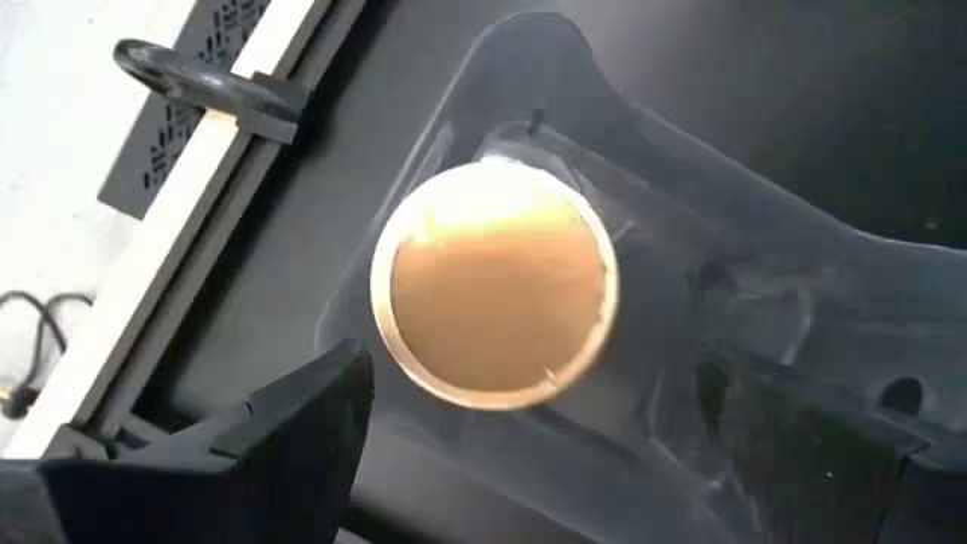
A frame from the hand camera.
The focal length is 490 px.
Input: how far is the brown-topped jar at pixel x=496, y=284 in front of gripper along the direction its pointing
(A) 1.3 centimeters
(B) 2.4 centimeters
Output: A
Input: Quick one: in the hand's frame, is the brown-topped jar at pixel x=496, y=284 up or down from the tool line, and how far?
Output: up: 1.3 centimeters
